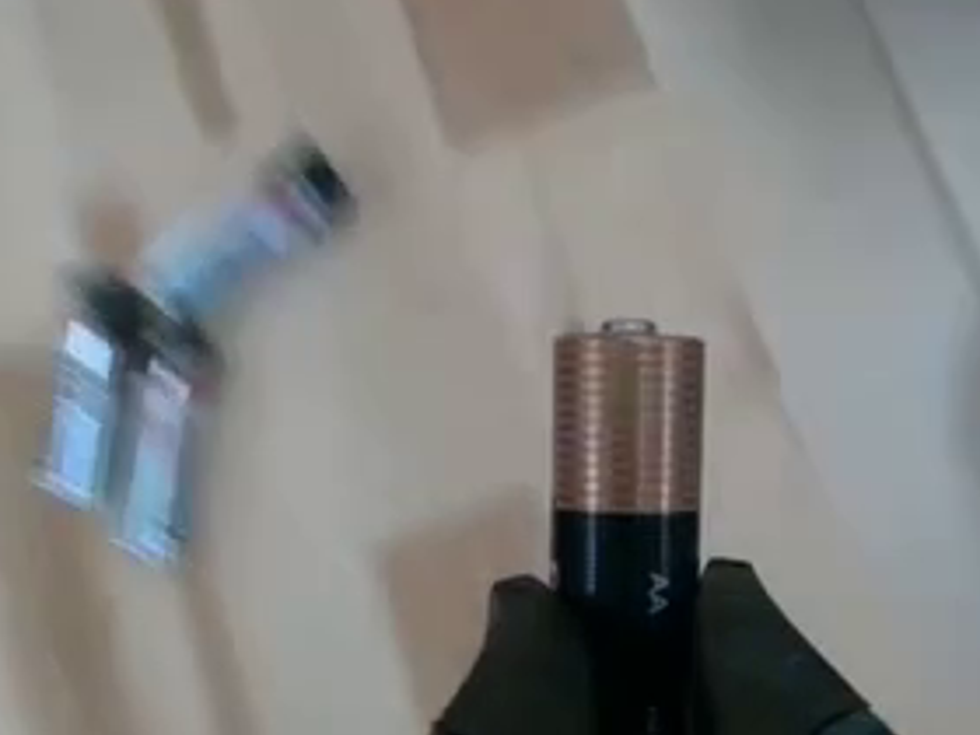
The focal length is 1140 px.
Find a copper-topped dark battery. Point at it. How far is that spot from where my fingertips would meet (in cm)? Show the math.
Where the fingertips would meet: pixel (566, 647), depth ~ 10.9 cm
Copper-topped dark battery: pixel (628, 369), depth ~ 9.6 cm
Ahead = object depth - fingertip depth = 9.6 - 10.9 = -1.3 cm
Right of the fingertips ~ 0.4 cm
Down from the fingertips ~ -2.6 cm
Straight-line distance = sqrt(ahead**2 + right**2 + down**2) = sqrt((-1.3)**2 + 0.4**2 + (-2.6)**2) = 2.9 cm
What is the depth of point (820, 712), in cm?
7.7
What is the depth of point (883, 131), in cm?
21.8
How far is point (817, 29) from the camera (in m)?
0.223
